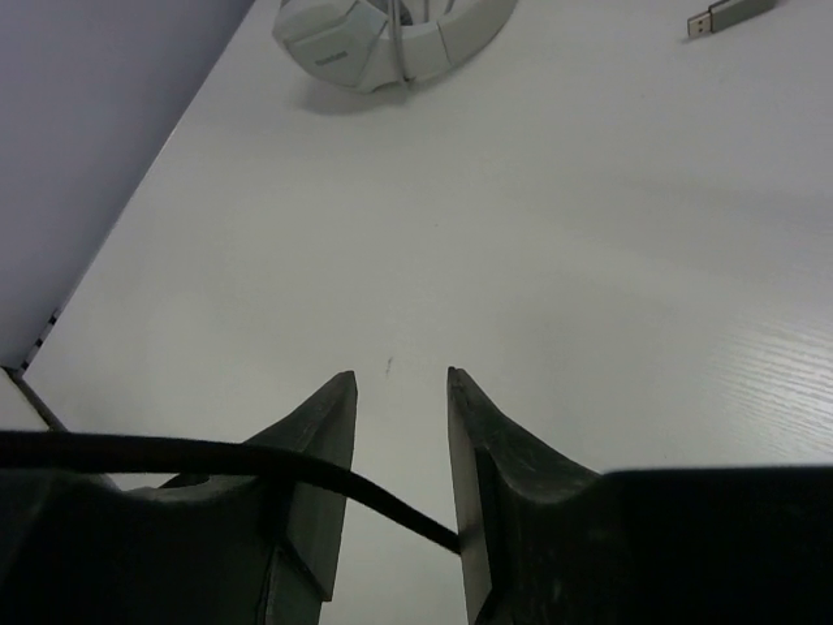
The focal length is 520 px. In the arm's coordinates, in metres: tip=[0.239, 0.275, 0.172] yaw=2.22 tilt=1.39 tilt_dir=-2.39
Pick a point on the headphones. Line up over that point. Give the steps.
Headphones: at (359, 46)
Spot straight below the gripper: (547, 473)
Offset right in the image: about -0.082 m
Offset up in the image: about 0.306 m
Image right, in the arm's axes = (cos(yaw), sin(yaw)) = (cos(2.22), sin(2.22)) = (-0.605, 0.797)
Image up, in the arm's axes = (-sin(yaw), cos(yaw)) = (-0.797, -0.605)
Move = offset right * image right + offset up * image up = -0.082 * (-0.605, 0.797) + 0.306 * (-0.797, -0.605) = (-0.194, -0.250) m
Target = tip + move = (0.239, 0.275) + (-0.194, -0.250) = (0.045, 0.025) m
Length of the move = sqrt((-0.194)^2 + (-0.250)^2) = 0.316 m
Lined up before moving (within 0.02 m)? 0.316 >= 0.02, so no
